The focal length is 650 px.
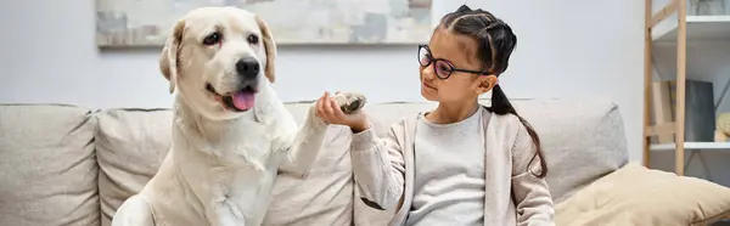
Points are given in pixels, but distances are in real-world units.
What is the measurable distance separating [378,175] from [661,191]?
2.35 feet

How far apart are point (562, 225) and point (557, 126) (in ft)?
1.02

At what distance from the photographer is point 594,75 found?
2096mm

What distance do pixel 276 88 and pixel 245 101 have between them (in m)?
0.87

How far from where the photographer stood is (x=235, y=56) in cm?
117

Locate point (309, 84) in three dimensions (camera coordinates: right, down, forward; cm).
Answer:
(-18, -9, 208)

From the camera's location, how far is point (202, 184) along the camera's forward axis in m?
1.26

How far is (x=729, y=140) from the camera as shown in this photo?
190 centimetres

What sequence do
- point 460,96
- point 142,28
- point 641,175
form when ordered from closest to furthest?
1. point 460,96
2. point 641,175
3. point 142,28

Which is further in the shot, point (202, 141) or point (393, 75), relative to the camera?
point (393, 75)

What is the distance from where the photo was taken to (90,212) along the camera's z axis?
1.80 meters

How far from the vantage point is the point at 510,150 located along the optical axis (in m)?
1.27

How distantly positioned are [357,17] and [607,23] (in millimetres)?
808

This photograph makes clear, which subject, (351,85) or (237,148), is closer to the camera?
(237,148)

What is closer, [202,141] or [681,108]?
[202,141]

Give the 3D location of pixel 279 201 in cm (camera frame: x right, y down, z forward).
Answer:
(-23, 24, 174)

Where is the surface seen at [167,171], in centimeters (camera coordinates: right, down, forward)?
(-42, 13, 139)

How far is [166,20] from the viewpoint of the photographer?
6.66 feet

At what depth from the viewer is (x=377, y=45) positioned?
2072 millimetres

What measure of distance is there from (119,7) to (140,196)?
85cm

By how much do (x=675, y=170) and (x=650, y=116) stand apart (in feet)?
0.73

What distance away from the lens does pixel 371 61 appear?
2.08 metres

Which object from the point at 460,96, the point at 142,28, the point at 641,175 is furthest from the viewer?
the point at 142,28
